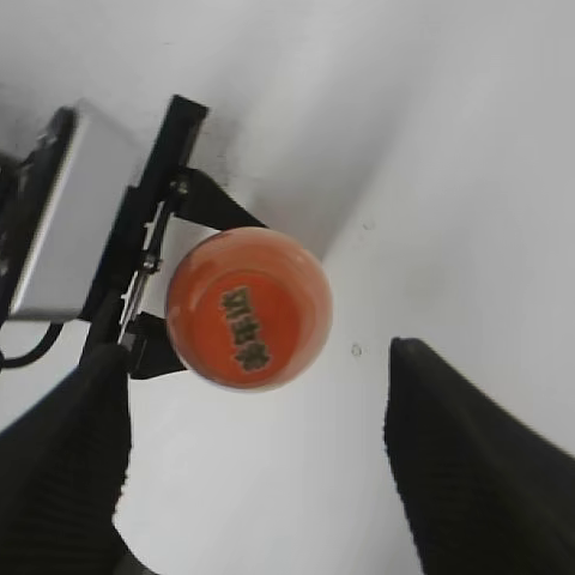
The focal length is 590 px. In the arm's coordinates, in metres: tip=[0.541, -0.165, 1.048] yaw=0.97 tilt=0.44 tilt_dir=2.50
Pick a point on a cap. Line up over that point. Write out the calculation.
Cap: at (247, 309)
Going straight down, the gripper lands at: (258, 371)
Gap right in the picture ~ -0.003 m
Gap up in the picture ~ 0.015 m
Picture right, in the arm's axes = (cos(yaw), sin(yaw)) = (cos(0.97), sin(0.97)) = (0.565, 0.825)
Picture up, in the arm's axes = (-sin(yaw), cos(yaw)) = (-0.825, 0.565)
Move = gap right * picture right + gap up * picture up = -0.003 * (0.565, 0.825) + 0.015 * (-0.825, 0.565) = (-0.014, 0.006) m
New position = tip + move = (0.541, -0.165) + (-0.014, 0.006) = (0.527, -0.159) m
Distance to move = sqrt((-0.014)**2 + 0.006**2) = 0.015 m
Lined up before the move (within 0.02 m)? 0.015 < 0.02, so yes
